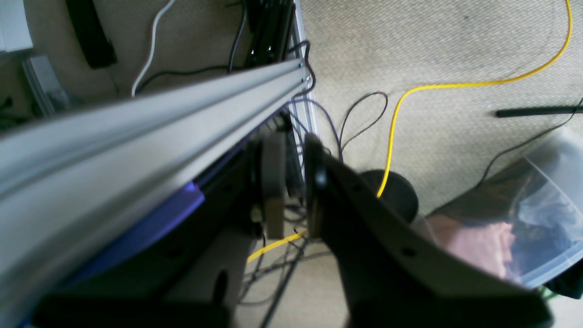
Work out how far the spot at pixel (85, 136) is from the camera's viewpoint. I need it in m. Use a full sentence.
From the lens, the spot at pixel (85, 136) is about 0.125 m away.
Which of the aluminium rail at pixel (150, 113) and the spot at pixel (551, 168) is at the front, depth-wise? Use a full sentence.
Checking the aluminium rail at pixel (150, 113) against the spot at pixel (551, 168), the one with less depth is the aluminium rail at pixel (150, 113).
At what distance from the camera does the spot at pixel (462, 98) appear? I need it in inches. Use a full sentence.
The range from the camera to the spot at pixel (462, 98) is 23.3 in.
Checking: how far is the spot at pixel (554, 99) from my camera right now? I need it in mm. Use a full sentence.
The spot at pixel (554, 99) lies at roughly 553 mm from the camera.
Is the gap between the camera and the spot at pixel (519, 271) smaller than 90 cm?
yes
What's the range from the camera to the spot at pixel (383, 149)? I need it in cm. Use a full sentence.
The z-distance from the camera to the spot at pixel (383, 149) is 68.7 cm.
